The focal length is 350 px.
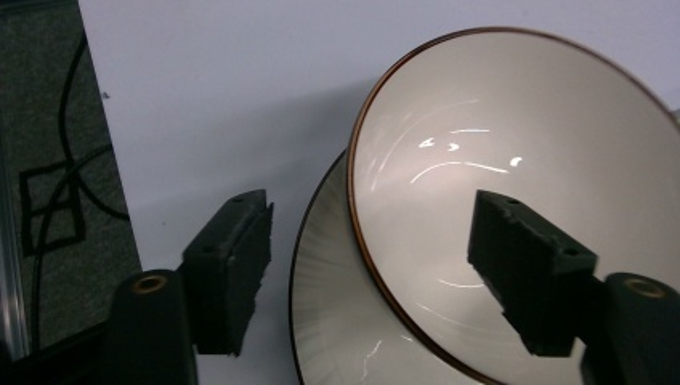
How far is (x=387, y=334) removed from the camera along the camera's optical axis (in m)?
0.149

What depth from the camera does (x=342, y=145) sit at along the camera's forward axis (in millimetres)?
182

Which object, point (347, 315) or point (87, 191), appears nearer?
point (347, 315)

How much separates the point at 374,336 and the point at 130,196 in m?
0.128

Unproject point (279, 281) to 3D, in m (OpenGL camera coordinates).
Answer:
(-0.028, -0.041, -0.159)

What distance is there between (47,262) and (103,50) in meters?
0.805

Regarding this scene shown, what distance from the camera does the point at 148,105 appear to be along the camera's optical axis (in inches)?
6.93

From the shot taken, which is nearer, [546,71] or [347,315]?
[546,71]

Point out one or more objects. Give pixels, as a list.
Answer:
- tilted bowl (514, 185)

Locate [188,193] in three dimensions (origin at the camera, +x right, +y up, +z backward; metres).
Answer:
(-0.072, 0.000, -0.166)

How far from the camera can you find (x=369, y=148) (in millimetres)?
126

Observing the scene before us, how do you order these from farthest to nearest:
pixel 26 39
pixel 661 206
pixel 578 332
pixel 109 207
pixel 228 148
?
1. pixel 26 39
2. pixel 109 207
3. pixel 228 148
4. pixel 661 206
5. pixel 578 332

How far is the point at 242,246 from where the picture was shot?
2.96 inches

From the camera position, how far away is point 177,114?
0.176 meters

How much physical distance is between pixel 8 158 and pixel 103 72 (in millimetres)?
905

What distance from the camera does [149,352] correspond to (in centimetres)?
5.2

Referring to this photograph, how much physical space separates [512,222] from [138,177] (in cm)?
16.1

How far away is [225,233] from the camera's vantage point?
75mm
